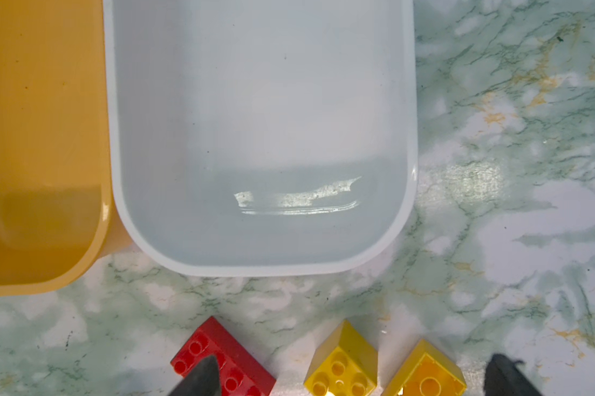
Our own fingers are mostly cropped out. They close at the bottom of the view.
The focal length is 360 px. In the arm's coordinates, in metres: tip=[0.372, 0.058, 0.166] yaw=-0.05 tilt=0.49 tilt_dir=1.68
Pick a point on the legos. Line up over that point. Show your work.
Legos: pixel (340, 375)
Where the gripper would land: (364, 254)
Error right in the image ≈ -0.013 m
Error up in the image ≈ -0.059 m
Image right, in the arm's axes = (cos(yaw), sin(yaw)) = (cos(-0.05), sin(-0.05)) = (0.999, -0.050)
Image up, in the arm's axes = (-sin(yaw), cos(yaw)) = (0.050, 0.999)
Move = error right × image right + error up × image up = -0.013 × (0.999, -0.050) + (-0.059) × (0.050, 0.999) = (-0.016, -0.058) m
Goal = tip + move = (0.372, 0.058) + (-0.016, -0.058) = (0.356, 0.000) m
Distance to move = √((-0.016)² + (-0.058)²) = 0.060 m
Lined up before moving (within 0.02 m)? 0.060 ≥ 0.02, so no
